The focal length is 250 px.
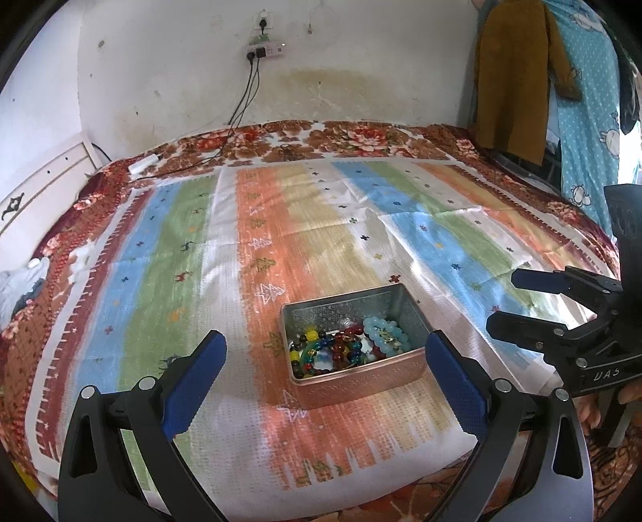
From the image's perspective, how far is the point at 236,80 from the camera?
2.635 feet

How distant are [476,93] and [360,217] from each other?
3.766 ft

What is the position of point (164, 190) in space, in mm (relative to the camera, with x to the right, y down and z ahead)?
(-507, -234, 634)

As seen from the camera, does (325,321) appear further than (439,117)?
No

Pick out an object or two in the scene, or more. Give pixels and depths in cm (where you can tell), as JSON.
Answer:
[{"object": "white power strip", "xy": [270, 49]}, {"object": "tin", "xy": [357, 376], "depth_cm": 19.6}, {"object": "floral brown blanket", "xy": [361, 141], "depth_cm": 96.3}]

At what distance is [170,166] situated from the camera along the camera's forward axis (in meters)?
0.774

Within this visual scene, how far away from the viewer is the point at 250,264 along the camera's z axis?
399 millimetres

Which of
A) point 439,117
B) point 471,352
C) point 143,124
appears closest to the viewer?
point 471,352

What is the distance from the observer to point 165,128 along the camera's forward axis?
2.751 ft

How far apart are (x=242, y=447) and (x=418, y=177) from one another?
0.847m

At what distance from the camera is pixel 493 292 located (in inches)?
13.95

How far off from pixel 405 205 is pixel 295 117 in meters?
0.770

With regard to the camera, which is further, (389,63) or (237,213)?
(389,63)

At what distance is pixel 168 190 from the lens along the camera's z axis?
636 mm

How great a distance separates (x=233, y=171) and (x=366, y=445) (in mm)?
795

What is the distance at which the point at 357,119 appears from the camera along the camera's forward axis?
1.069m

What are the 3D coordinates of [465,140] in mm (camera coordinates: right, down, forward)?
(728, -647, 1014)

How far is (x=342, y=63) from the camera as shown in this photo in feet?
2.825
